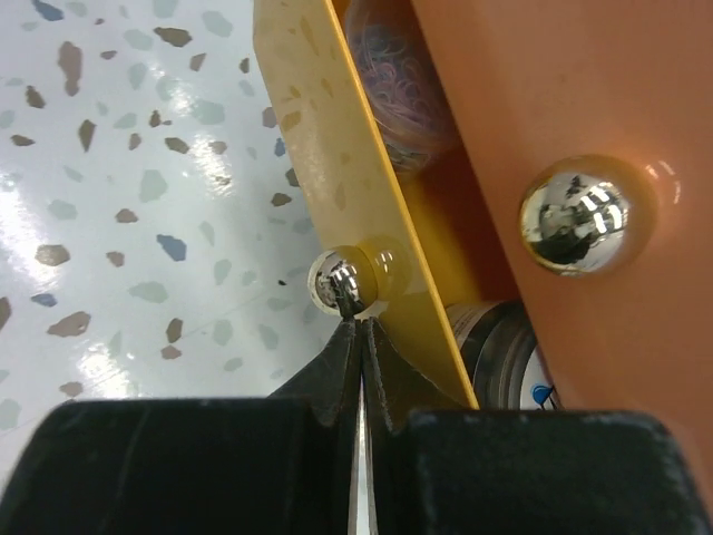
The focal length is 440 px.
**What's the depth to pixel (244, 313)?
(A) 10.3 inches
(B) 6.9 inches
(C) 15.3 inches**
(A)

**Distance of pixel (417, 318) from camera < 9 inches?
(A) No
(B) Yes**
(B)

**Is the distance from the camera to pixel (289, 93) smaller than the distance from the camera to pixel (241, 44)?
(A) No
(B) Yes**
(B)

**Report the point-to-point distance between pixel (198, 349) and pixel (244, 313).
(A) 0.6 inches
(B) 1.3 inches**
(B)

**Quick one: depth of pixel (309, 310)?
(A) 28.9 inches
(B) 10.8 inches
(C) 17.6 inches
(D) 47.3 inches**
(B)

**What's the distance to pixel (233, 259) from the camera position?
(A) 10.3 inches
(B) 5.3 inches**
(A)

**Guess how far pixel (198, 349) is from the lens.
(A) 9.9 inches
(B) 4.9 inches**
(A)

